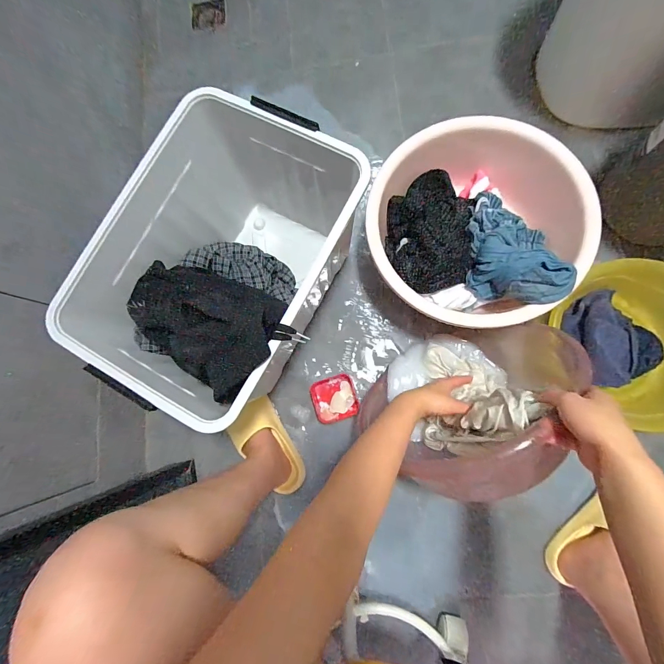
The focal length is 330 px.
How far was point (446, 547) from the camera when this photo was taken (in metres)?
0.65

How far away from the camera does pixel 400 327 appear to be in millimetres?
722

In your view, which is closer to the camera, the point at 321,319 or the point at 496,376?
the point at 496,376

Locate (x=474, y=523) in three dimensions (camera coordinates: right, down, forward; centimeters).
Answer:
(28.3, 38.0, 65.2)

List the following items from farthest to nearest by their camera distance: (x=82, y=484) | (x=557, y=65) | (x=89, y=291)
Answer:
(x=557, y=65), (x=82, y=484), (x=89, y=291)

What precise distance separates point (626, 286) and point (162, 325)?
0.90 m

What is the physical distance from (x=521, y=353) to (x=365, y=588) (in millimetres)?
560

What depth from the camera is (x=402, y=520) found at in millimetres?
667

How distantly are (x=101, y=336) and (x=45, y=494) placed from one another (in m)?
0.26

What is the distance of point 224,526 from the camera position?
37.9 cm

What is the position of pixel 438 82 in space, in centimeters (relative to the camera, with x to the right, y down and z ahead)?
(26.5, -61.7, 81.4)

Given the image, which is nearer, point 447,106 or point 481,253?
point 481,253

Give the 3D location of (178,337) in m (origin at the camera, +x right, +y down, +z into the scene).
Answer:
(-0.264, 0.010, 0.567)

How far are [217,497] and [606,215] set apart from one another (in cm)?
94.9

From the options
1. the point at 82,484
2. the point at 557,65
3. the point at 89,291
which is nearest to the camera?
the point at 89,291

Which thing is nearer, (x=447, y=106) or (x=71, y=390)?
(x=71, y=390)

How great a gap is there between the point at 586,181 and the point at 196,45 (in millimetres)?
1046

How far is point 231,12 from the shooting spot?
2.956 ft

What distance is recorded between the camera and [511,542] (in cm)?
64.6

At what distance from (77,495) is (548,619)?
2.813 feet

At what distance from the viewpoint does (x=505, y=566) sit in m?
0.63

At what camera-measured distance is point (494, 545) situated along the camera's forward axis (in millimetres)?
647

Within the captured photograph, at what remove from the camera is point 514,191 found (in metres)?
0.81
